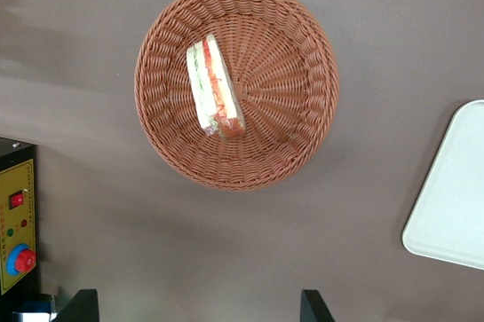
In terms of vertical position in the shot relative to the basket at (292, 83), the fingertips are further down.
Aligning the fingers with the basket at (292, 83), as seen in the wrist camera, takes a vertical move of 143 mm up.
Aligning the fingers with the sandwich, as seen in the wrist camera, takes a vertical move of 125 mm up.
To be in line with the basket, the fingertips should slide 111 mm to the right.
